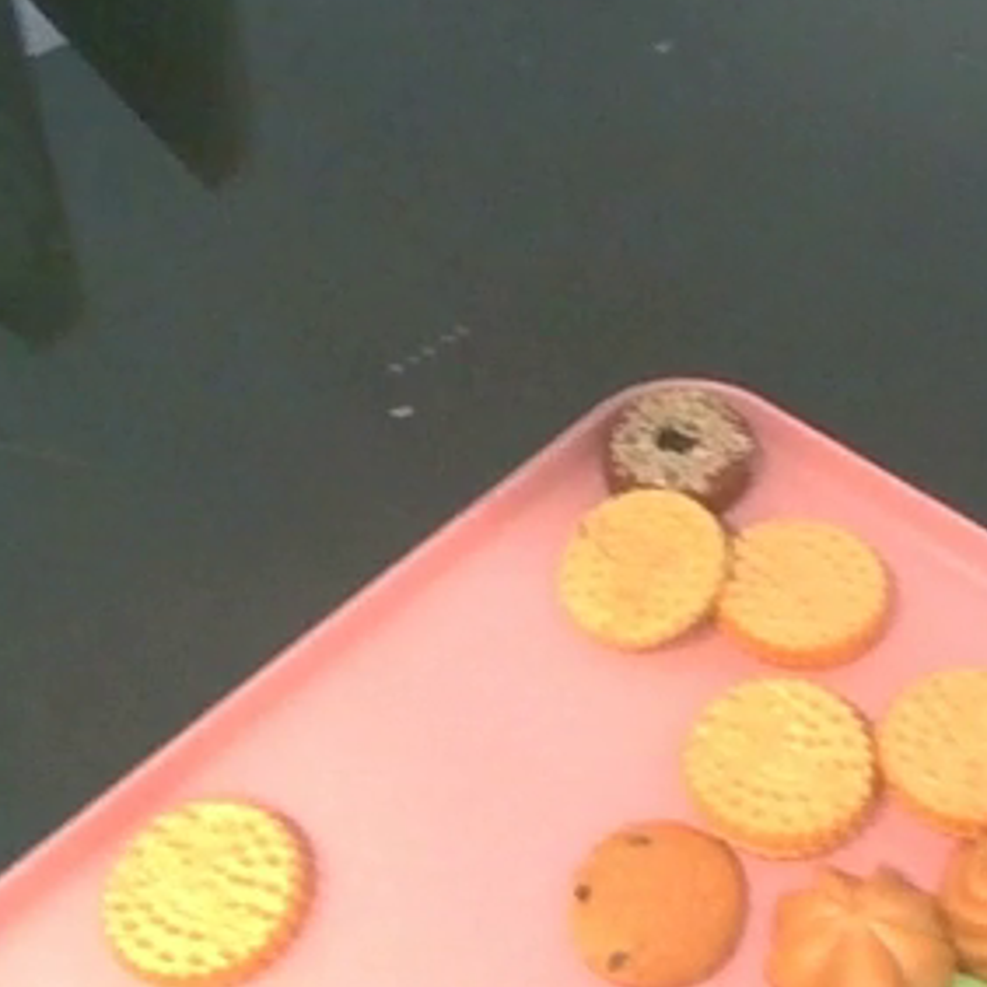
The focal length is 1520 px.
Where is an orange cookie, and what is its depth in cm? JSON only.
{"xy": [803, 607], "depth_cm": 40.4}
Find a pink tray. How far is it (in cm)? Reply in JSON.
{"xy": [453, 736], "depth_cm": 39.1}
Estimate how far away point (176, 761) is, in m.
0.382
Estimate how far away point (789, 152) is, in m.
0.569
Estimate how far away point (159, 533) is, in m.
0.448
